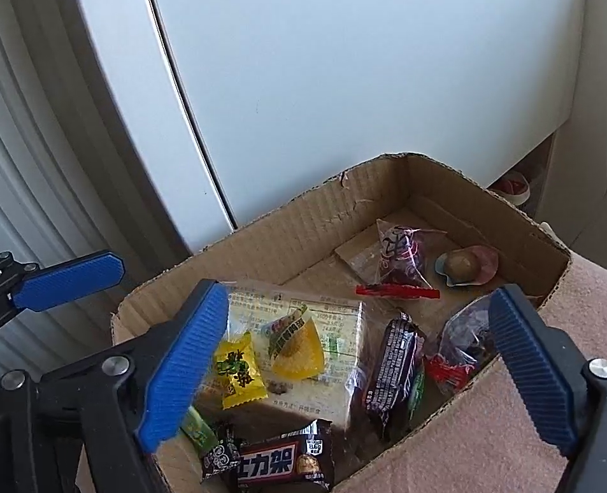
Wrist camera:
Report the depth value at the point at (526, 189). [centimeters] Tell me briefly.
It's about 62.7 centimeters away.
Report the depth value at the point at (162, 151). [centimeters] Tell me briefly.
It's about 22.9 centimeters away.
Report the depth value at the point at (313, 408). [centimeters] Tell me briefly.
It's about 20.0 centimeters away.
